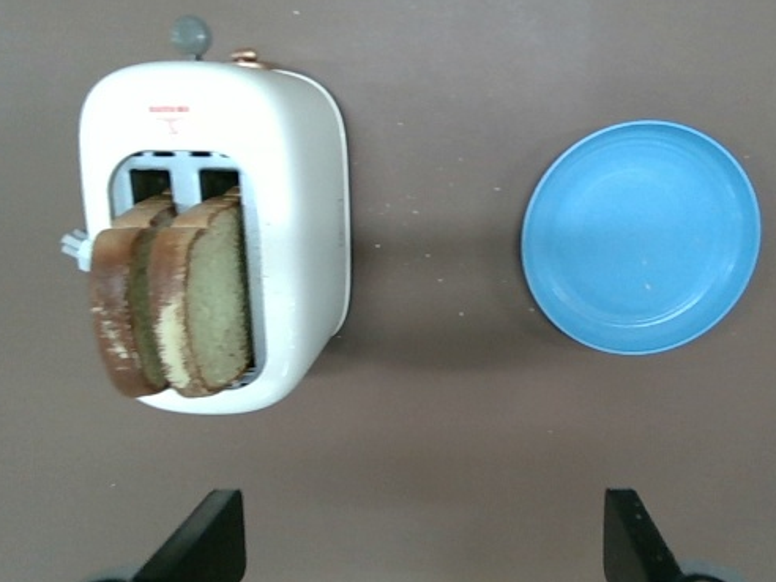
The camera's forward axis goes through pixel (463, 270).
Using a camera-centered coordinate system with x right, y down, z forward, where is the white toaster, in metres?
(-0.101, -0.023, 0.380)

